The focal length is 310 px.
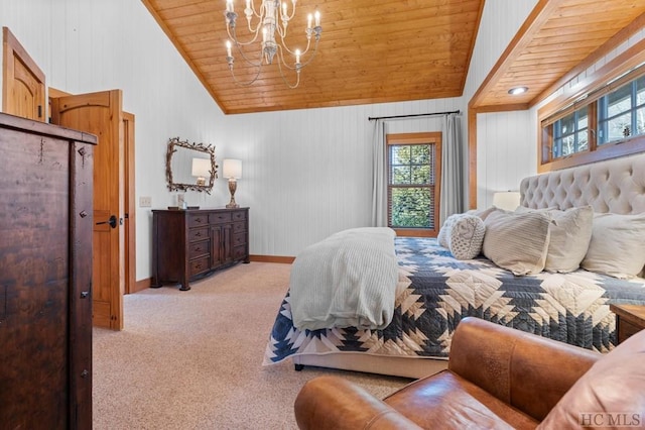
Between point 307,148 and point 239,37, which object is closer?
point 239,37

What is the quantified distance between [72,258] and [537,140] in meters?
4.01

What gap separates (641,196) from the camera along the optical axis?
1.77 m

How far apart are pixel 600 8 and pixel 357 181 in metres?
3.30

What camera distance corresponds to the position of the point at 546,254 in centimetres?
168

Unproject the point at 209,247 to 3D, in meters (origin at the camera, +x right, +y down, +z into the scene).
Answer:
(-1.52, 0.44, 4.09)

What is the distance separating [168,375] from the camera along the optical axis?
186 centimetres

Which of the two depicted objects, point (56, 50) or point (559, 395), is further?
point (56, 50)

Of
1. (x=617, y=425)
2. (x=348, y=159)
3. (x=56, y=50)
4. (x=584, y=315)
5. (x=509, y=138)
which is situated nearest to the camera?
(x=617, y=425)

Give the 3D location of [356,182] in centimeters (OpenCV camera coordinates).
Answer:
(54, -52, 485)

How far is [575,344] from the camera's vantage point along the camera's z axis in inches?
59.2

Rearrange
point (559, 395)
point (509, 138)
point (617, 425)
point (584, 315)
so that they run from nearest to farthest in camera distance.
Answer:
point (617, 425) < point (559, 395) < point (584, 315) < point (509, 138)

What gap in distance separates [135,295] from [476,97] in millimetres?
4393

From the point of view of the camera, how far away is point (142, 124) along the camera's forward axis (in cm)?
365

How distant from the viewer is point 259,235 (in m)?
5.28

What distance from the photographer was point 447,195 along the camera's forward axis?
4.28 m

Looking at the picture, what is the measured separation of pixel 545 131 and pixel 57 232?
12.9 ft

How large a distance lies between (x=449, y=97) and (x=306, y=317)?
406cm

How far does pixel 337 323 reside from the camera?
1.67 m

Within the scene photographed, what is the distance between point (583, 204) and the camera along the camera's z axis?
2248mm

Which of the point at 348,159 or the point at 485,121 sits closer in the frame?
the point at 485,121

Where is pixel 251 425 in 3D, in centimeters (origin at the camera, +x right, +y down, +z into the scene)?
(-33, 99, 144)

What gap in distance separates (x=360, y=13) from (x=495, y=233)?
303 cm
